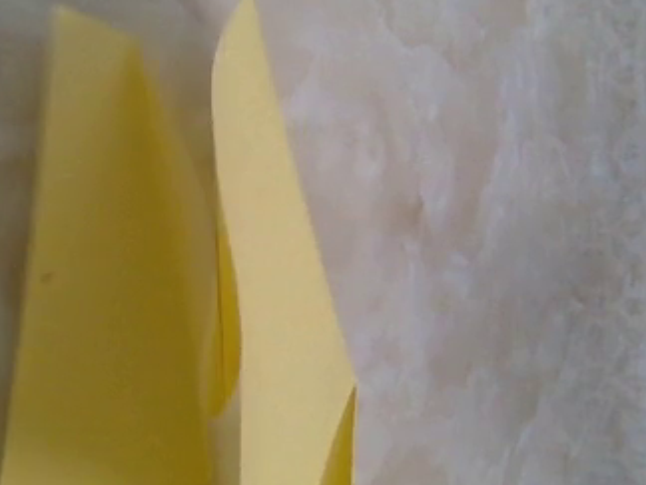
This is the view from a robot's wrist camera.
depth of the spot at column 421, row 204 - 22.8 centimeters
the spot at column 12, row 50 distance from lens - 11.2 centimeters
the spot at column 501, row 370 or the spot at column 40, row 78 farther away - The spot at column 501, row 370
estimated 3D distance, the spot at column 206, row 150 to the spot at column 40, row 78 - 3.8 centimeters
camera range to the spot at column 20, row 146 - 11.2 centimeters
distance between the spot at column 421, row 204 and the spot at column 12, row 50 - 13.8 centimeters
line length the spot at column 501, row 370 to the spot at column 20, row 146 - 20.4 centimeters
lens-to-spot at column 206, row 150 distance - 14.6 centimeters
